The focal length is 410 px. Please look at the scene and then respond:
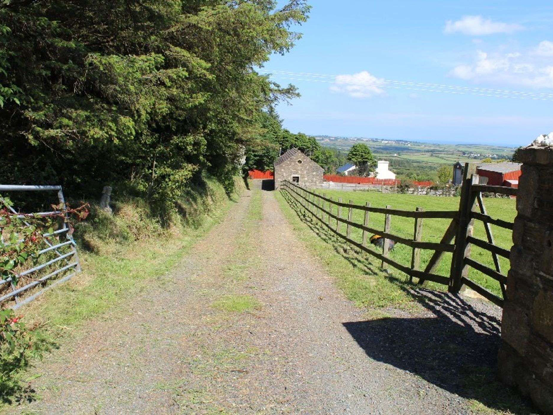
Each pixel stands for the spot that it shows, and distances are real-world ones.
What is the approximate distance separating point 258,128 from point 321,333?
82.6ft

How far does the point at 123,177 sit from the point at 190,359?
9.30 m

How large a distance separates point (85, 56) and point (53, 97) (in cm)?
95

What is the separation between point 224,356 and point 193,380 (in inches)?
21.1

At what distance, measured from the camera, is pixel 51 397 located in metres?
3.48

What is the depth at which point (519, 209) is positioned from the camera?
135 inches

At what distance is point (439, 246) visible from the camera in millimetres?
6146

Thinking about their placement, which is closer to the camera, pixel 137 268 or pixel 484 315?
pixel 484 315

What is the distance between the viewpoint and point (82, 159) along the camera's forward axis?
8.07 metres

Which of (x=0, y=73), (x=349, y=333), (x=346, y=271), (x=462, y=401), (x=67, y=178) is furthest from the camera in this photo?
(x=67, y=178)

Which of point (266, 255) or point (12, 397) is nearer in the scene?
point (12, 397)

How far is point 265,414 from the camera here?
3.28m

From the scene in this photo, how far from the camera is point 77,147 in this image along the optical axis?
7.07 meters

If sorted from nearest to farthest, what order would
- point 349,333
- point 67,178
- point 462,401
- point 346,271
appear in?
1. point 462,401
2. point 349,333
3. point 346,271
4. point 67,178

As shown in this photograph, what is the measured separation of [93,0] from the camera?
712 centimetres

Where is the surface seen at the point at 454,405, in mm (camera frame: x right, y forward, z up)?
(1427, 3299, -1586)

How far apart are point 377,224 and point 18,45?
609 inches

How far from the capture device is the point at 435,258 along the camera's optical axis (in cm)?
643

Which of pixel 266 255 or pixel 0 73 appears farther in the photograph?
pixel 266 255

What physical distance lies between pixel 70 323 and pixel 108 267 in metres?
2.59

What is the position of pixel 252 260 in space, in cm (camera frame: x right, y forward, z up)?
(-52, 900, -116)

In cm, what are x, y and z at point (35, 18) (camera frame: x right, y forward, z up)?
(-375, 637, 294)

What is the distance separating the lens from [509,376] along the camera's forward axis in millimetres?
3485
